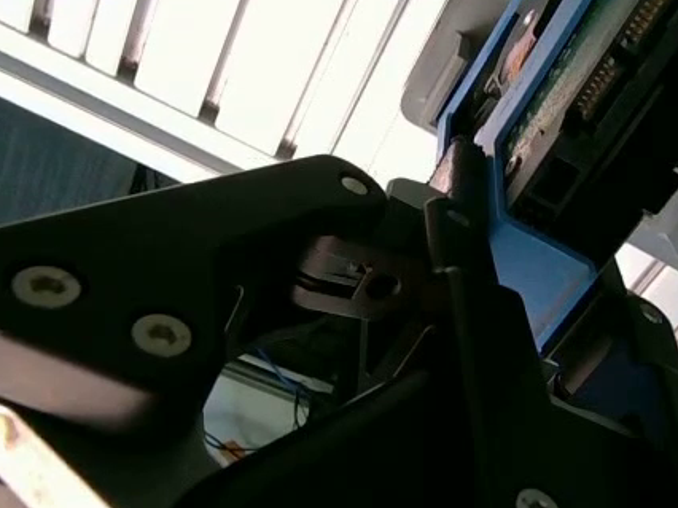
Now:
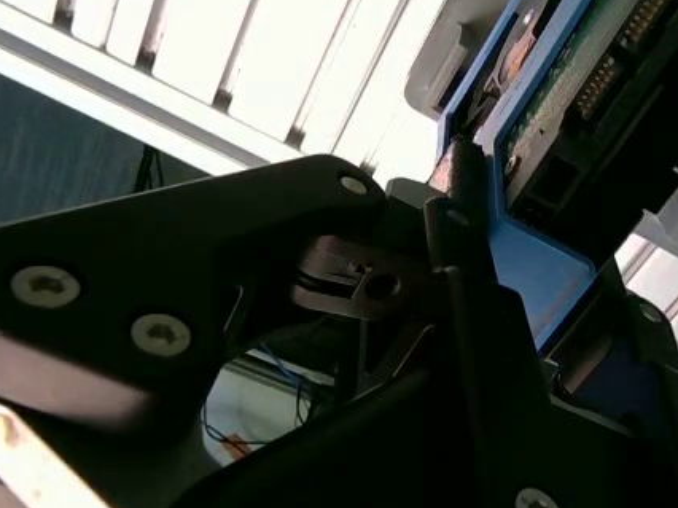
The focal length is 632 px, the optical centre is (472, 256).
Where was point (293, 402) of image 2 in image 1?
[291, 408]
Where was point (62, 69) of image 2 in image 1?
[39, 80]
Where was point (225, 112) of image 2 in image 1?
[212, 125]
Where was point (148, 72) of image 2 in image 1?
[130, 83]
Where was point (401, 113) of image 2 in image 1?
[399, 124]
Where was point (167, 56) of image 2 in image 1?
[148, 65]
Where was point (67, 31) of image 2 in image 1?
[44, 40]
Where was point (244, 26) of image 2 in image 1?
[230, 35]
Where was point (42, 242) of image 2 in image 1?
on the gripper
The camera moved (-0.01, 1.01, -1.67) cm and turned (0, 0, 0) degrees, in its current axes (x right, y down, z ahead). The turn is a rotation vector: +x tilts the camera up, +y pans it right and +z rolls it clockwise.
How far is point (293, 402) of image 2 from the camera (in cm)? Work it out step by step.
Same point in image 1: (291, 408)
Lens distortion: small
Without the rotation = (291, 408) rotated by (0, 0, 0) degrees = (291, 408)
Disparity in y = 408 − 402 = 6 px, too small to triangulate
Estimated depth ≈ 133.3 cm
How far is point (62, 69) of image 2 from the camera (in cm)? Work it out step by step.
Same point in image 1: (39, 80)
Lens distortion: small
Without the rotation = (39, 80) rotated by (0, 0, 0) degrees = (39, 80)
Disparity in x = 39 − 62 = -23 px
Pixels from centre = 39 − 472 = -433 px
Depth = (focal length × move right − pixels from centre × move ahead) / disparity = (632 × (-0.01) − (-433) × (-1.67)) / (-23) = (-6.32 − 723.11) / (-23) = -729.43 / (-23) = 31.7 cm
